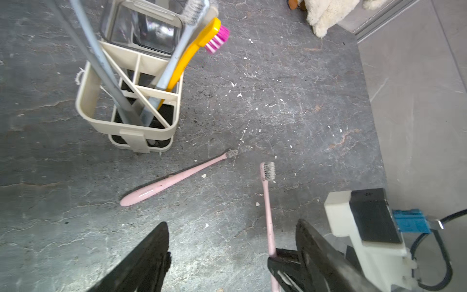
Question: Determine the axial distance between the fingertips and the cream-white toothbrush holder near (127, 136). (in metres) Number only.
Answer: 0.084

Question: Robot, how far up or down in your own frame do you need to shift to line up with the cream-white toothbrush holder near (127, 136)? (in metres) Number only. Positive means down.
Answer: -0.018

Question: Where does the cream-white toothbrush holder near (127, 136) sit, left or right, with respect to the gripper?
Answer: left

